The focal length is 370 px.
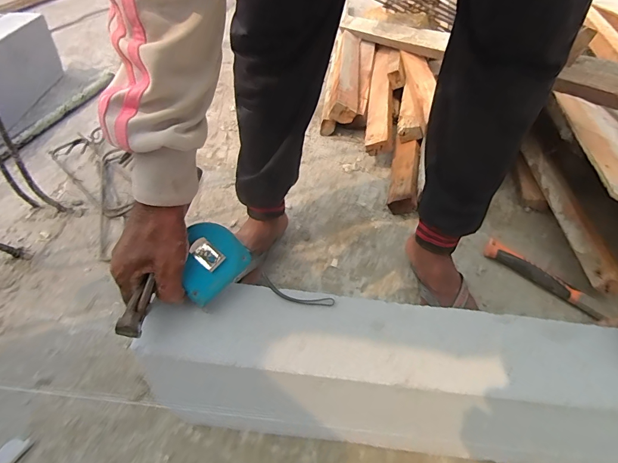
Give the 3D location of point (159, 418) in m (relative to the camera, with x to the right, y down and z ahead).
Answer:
(-0.206, 0.258, 0.528)

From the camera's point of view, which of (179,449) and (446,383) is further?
(179,449)

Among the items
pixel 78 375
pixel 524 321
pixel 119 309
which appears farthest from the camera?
pixel 119 309

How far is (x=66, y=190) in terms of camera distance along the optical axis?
83.3 centimetres

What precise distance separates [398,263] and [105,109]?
1.905 ft

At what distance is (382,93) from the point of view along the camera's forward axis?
1.05 metres

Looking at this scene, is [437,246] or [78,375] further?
[437,246]

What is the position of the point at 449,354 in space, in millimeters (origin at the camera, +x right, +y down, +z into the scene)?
(147, 127, 394)

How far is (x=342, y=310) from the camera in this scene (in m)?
0.42

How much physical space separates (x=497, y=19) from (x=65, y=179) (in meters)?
0.93

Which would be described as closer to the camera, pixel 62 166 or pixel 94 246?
pixel 94 246

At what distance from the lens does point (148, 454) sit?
501mm

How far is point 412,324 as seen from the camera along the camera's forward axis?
41.5cm

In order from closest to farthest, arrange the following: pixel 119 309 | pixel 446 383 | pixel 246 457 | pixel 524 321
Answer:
pixel 446 383
pixel 524 321
pixel 246 457
pixel 119 309

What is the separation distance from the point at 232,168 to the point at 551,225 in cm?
76.0

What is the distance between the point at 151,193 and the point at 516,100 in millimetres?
434

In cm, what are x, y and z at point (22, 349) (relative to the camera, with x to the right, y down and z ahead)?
(-44.2, 18.1, 58.5)

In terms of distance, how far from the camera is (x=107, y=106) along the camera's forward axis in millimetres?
306

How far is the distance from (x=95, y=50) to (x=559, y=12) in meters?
1.63

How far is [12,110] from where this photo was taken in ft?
3.33

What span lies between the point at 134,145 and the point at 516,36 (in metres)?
0.42

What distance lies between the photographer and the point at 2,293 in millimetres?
644

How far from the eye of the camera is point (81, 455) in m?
0.50
